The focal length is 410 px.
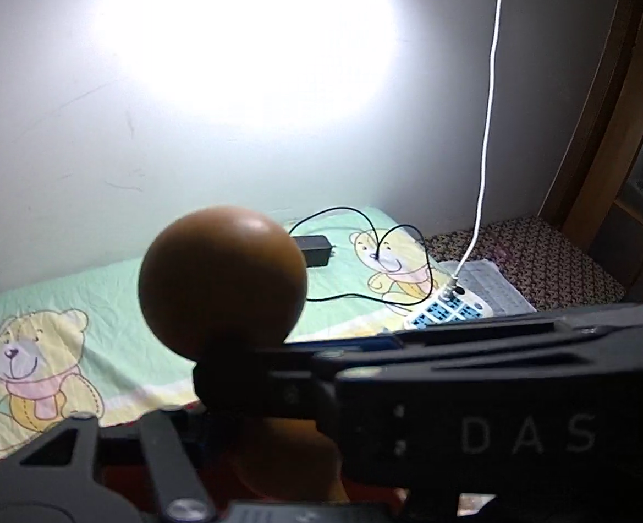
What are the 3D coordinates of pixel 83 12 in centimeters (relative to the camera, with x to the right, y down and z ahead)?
(-26.4, -29.2, 34.6)

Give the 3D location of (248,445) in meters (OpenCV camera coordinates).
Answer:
(-0.023, 0.058, 0.120)

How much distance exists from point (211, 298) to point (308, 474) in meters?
0.062

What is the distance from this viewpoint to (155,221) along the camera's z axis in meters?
0.577

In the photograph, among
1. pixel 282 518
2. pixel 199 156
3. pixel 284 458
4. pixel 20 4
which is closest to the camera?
pixel 282 518

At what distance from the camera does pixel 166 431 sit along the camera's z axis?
0.087 m

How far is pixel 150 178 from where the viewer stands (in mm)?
534

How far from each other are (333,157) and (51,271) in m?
0.493

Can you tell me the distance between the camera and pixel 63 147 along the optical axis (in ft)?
1.421

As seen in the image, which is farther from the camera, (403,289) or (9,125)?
(403,289)

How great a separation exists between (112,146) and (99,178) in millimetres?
48

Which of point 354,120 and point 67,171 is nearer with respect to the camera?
point 67,171

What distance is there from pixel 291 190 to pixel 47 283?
0.425m

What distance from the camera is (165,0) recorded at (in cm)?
39.1

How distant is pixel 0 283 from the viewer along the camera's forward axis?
0.469m

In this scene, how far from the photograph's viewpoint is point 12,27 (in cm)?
30.3

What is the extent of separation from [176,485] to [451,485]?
0.049 meters

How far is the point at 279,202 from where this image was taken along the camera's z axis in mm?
689

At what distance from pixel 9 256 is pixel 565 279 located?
130.7 cm

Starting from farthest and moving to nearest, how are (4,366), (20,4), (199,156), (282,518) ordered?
(199,156) → (4,366) → (20,4) → (282,518)

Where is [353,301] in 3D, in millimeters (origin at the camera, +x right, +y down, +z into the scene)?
(48, 59, 614)

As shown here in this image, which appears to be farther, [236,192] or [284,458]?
[236,192]

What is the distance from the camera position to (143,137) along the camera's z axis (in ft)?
1.617
